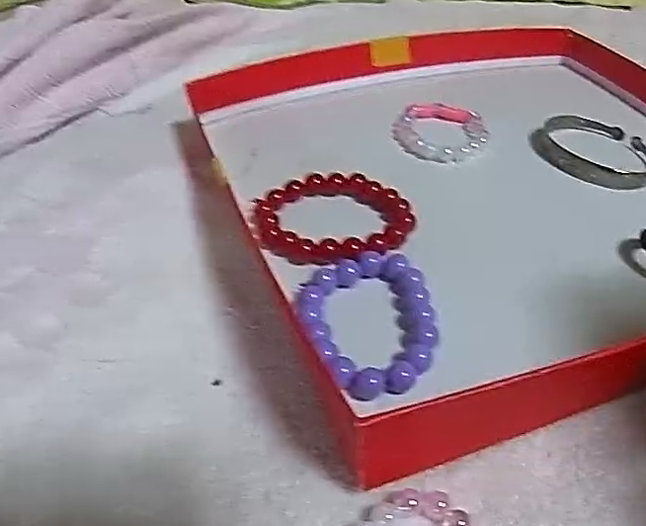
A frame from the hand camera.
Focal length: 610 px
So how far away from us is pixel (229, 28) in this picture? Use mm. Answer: 541 mm
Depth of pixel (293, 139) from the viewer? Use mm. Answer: 316 mm
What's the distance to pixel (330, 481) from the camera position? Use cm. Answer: 16.4 cm
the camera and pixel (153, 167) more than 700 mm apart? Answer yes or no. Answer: No
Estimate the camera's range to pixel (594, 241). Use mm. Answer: 234 mm
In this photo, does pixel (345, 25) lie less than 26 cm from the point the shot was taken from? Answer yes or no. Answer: No
